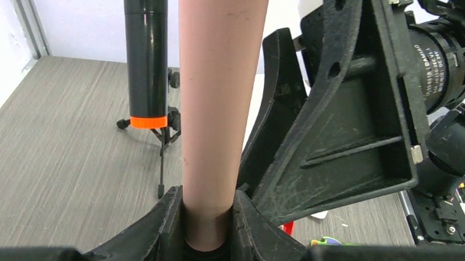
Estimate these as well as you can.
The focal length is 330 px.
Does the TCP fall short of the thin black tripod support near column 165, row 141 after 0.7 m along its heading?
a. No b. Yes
a

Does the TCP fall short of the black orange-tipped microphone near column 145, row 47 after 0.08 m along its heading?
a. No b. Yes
b

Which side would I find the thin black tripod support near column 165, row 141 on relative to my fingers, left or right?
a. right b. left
b

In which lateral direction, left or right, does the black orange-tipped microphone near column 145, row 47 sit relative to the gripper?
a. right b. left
b

